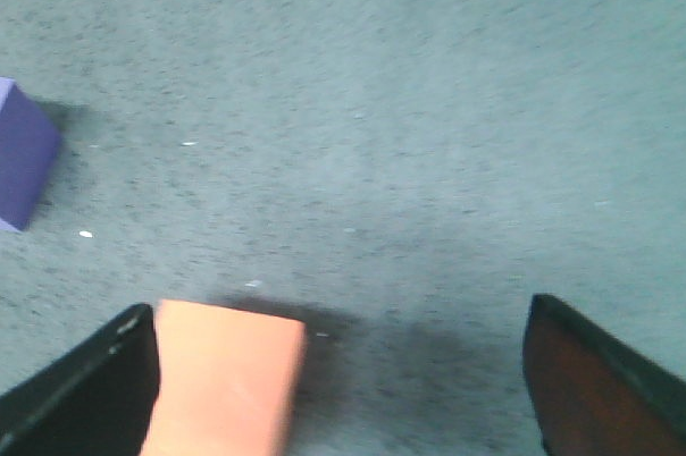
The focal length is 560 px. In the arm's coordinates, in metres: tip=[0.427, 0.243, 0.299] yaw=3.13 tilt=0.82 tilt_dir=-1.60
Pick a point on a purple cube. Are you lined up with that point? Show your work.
Purple cube: at (19, 138)
Where the gripper would land, going straight down: (350, 416)
Gap right in the picture ≈ -0.162 m
Gap up in the picture ≈ 0.128 m
Picture right, in the arm's axes = (cos(yaw), sin(yaw)) = (cos(3.13), sin(3.13)) = (-1.000, 0.012)
Picture up, in the arm's axes = (-sin(yaw), cos(yaw)) = (-0.012, -1.000)
Move = gap right × picture right + gap up × picture up = -0.162 × (-1.000, 0.012) + 0.128 × (-0.012, -1.000) = (0.160, -0.130) m
Target = tip + move = (0.427, 0.243) + (0.160, -0.130) = (0.587, 0.113) m
Distance to move = √(0.160² + (-0.130)²) = 0.206 m
Lined up (within 0.02 m)? 0.206 ≥ 0.02, so no
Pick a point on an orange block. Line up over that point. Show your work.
Orange block: at (228, 361)
Where the gripper would land, going straight down: (350, 416)
Gap right in the picture ≈ -0.048 m
Gap up in the picture ≈ 0.015 m
Picture right, in the arm's axes = (cos(yaw), sin(yaw)) = (cos(3.13), sin(3.13)) = (-1.000, 0.012)
Picture up, in the arm's axes = (-sin(yaw), cos(yaw)) = (-0.012, -1.000)
Move = gap right × picture right + gap up × picture up = -0.048 × (-1.000, 0.012) + 0.015 × (-0.012, -1.000) = (0.048, -0.016) m
Target = tip + move = (0.427, 0.243) + (0.048, -0.016) = (0.475, 0.227) m
Distance to move = √(0.048² + (-0.016)²) = 0.051 m
Lined up to begin with (within 0.02 m)? 0.051 ≥ 0.02, so no
